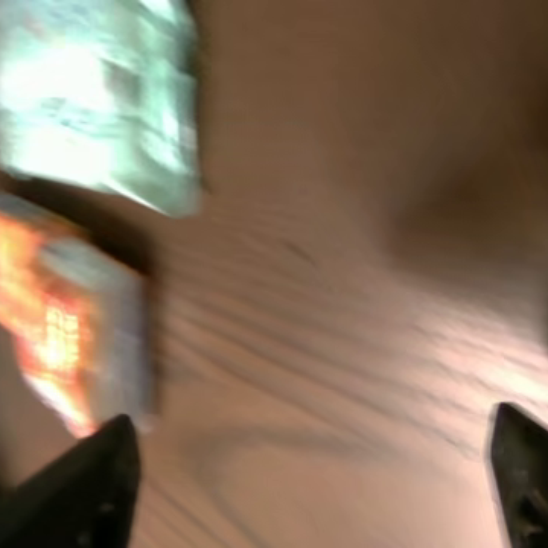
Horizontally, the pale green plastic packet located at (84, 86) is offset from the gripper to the left.
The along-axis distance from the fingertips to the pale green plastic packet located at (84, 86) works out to 8.8 centimetres.
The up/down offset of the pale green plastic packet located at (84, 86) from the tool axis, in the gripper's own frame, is 6.0 centimetres up.
